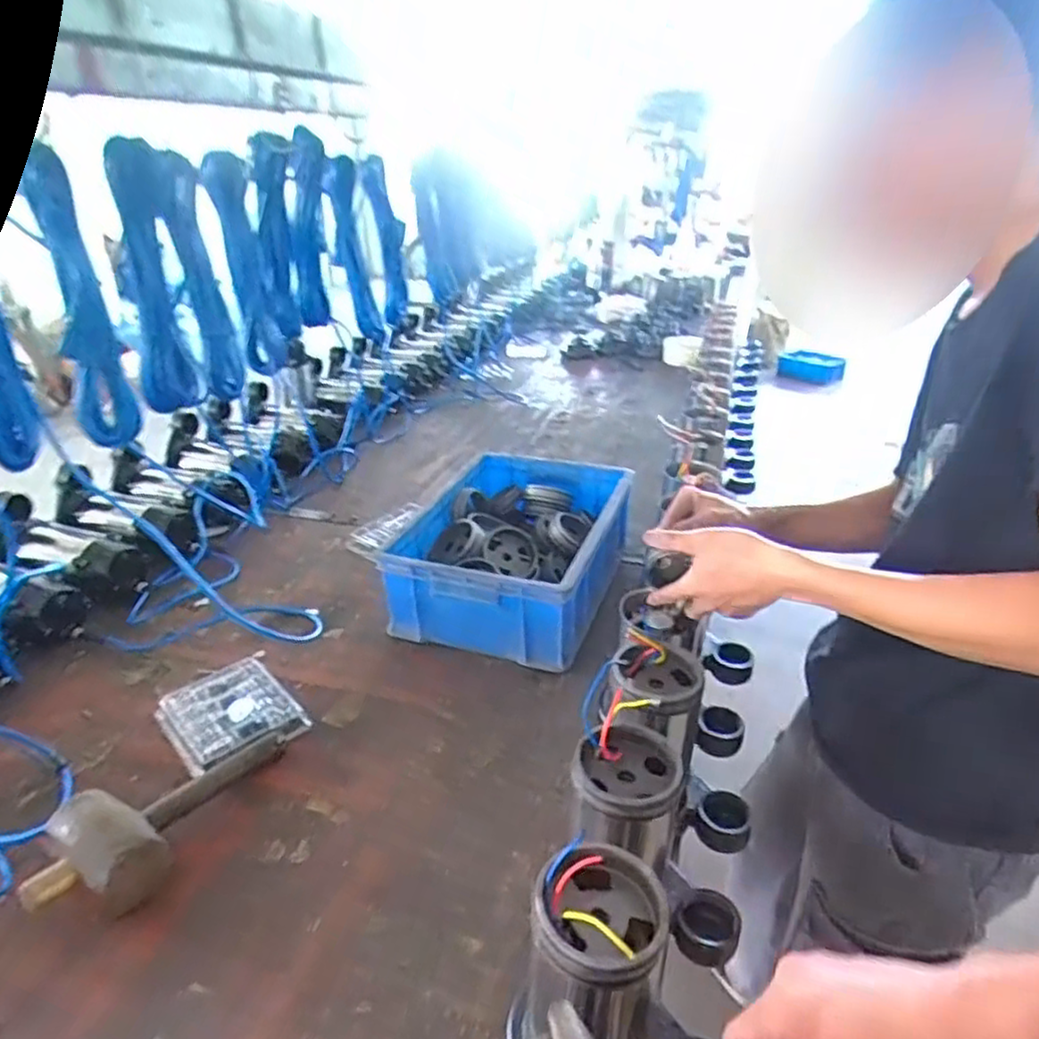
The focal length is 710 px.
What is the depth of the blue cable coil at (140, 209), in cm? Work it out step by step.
Endpoints: (143, 138), (190, 406)
Real span ≈ 38.6 cm
Span in the image = √((190 − 143)² + (406 − 138)²) = 272 px
Distance = focal length × real span / span in the image = 710 × 38.6 / 272 = 100.8 cm
